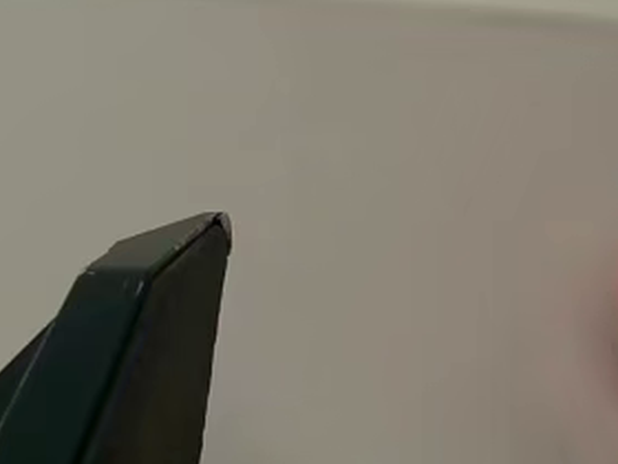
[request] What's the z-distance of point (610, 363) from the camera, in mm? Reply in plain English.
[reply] Seen from the camera, point (610, 363) lies at a depth of 168 millimeters.
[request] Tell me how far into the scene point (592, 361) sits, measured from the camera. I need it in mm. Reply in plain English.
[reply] Point (592, 361) has a depth from the camera of 168 millimeters.
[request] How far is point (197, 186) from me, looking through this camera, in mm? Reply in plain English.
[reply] The depth at point (197, 186) is 204 millimeters.
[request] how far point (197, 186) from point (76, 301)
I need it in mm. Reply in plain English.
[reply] The real-world distance between point (197, 186) and point (76, 301) is approximately 130 millimeters.
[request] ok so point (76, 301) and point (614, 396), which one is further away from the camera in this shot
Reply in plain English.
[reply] Comparing point (76, 301) with point (614, 396), the object at greater depth is point (614, 396).
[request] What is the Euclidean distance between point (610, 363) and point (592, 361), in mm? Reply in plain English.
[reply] The segment joining point (610, 363) and point (592, 361) has a length of 3 millimeters.
